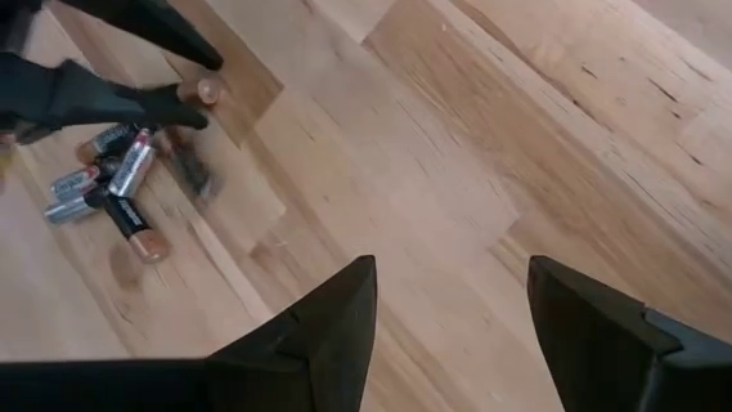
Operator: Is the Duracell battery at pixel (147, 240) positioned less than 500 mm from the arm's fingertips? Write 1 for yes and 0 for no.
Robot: 1
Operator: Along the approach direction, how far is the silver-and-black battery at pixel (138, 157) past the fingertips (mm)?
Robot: approx. 147 mm
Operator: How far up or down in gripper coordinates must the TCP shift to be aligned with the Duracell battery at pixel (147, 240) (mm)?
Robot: down: 51 mm
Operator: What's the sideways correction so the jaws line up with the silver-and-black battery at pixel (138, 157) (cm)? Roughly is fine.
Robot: left: 18 cm
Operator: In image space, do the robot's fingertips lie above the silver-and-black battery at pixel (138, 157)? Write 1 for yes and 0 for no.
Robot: 0
